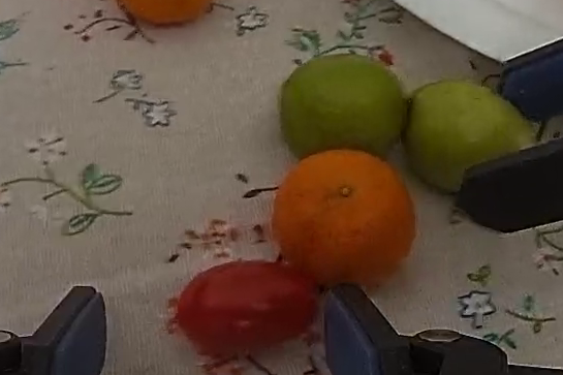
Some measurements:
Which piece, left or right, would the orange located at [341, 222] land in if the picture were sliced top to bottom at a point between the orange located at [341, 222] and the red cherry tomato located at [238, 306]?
right

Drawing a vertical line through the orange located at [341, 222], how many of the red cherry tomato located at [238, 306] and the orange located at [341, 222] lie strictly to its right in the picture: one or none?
none

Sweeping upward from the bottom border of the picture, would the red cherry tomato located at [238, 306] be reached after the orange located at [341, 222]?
no

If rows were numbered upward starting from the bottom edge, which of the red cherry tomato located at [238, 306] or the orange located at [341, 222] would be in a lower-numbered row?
the red cherry tomato

